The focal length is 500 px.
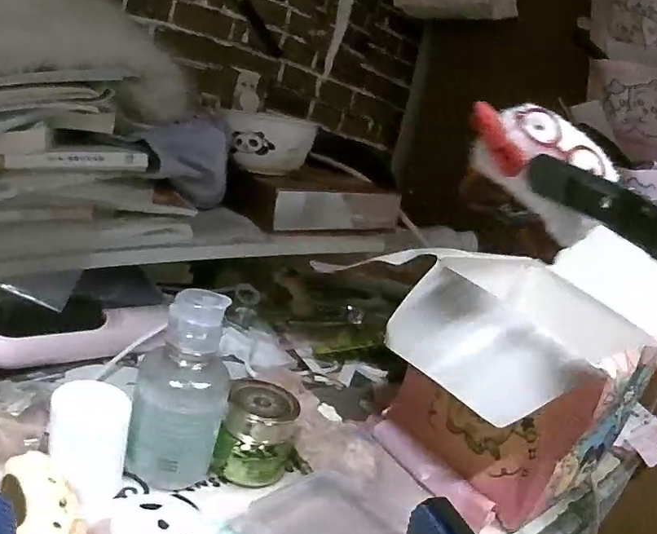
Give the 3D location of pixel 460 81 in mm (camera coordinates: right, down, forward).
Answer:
(259, -349, 877)

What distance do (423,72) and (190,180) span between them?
65.8cm

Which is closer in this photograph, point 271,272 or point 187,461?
point 187,461

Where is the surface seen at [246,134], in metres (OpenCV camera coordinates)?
(-0.077, -0.134, 0.491)

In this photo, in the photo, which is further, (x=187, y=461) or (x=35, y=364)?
(x=35, y=364)

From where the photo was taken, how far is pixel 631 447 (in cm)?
50.2

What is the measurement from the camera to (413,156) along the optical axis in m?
0.972

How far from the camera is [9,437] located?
0.223m

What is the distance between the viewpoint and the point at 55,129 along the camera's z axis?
15.98 inches

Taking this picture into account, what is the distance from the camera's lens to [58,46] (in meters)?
0.426

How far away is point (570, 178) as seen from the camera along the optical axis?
0.571 feet

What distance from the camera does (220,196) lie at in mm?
502

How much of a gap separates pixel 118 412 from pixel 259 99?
0.685m

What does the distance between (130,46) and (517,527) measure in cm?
57.9

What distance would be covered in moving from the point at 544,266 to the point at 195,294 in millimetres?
337

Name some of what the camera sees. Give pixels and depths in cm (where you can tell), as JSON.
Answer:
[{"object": "bowl", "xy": [272, 140], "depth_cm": 49.4}, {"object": "clear bottle", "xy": [177, 392]}, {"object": "white cup", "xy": [89, 434], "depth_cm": 19.8}, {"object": "open pink cardboard box", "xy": [517, 390], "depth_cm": 24.9}, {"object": "cream plush", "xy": [42, 520], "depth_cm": 15.9}, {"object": "green jar", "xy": [258, 434], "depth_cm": 25.6}]

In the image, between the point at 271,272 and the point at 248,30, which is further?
the point at 248,30

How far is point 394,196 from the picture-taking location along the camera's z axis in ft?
1.835
